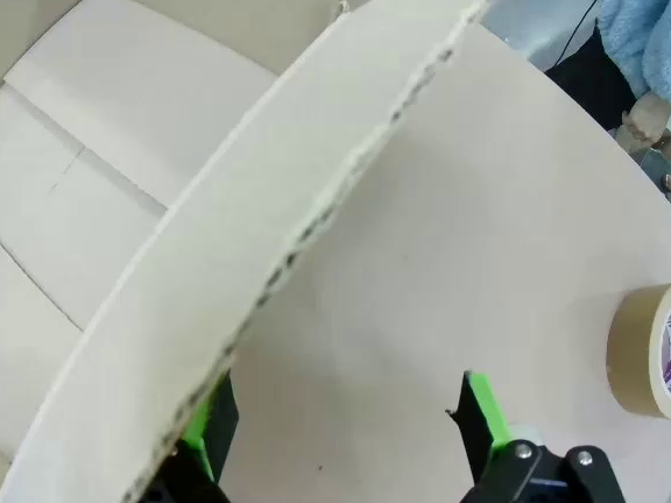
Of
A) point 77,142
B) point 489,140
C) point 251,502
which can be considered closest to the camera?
point 251,502

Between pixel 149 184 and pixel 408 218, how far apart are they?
0.570ft

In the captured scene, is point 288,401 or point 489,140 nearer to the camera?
point 288,401

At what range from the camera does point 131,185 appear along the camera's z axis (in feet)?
0.828

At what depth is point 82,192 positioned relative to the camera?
0.247 metres

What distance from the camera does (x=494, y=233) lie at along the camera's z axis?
0.927ft

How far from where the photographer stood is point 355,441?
9.58 inches

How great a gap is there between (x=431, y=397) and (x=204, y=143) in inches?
8.88

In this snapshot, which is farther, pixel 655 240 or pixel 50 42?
pixel 655 240

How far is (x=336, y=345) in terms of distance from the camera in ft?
0.831

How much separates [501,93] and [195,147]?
24.2 cm

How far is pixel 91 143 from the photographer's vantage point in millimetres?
253

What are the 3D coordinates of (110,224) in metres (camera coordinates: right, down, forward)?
(-0.148, -0.019, 0.246)

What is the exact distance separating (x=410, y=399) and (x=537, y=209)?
0.171 meters

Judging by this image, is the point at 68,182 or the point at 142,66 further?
the point at 142,66

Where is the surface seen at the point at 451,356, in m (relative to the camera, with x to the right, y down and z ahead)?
(0.077, 0.069, 0.262)

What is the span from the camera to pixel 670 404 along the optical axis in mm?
226

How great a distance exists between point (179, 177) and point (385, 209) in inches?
5.40

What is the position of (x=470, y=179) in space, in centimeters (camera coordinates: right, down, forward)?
(9.7, -5.2, 28.8)

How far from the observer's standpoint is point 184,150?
26.1cm

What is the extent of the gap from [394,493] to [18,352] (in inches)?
10.74

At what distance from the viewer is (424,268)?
10.65 inches

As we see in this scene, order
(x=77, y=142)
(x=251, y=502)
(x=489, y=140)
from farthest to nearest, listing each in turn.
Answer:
(x=489, y=140) > (x=77, y=142) > (x=251, y=502)
